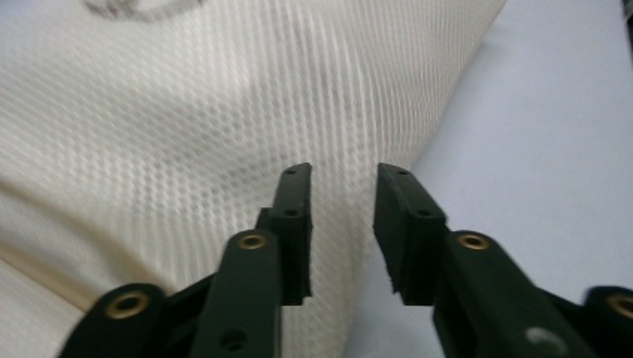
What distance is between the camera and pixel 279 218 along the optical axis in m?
0.07

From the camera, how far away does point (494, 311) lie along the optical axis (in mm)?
50

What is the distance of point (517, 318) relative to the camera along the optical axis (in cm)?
4.9

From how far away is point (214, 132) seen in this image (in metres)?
0.13

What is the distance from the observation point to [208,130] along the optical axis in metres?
0.13

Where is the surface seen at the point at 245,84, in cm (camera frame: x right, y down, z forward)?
(-2.9, -3.8, 13.2)

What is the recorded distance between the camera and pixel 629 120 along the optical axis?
0.20 m

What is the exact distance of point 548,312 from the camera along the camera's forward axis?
5.0cm

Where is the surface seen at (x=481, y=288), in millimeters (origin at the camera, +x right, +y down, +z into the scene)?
(28, 19, 55)

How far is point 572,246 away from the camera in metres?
0.15

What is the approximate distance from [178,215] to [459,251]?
3.84 inches

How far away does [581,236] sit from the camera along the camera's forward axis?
158 mm

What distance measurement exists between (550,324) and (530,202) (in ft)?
0.47

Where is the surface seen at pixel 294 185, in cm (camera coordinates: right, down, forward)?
(-0.6, 0.2, 8.9)
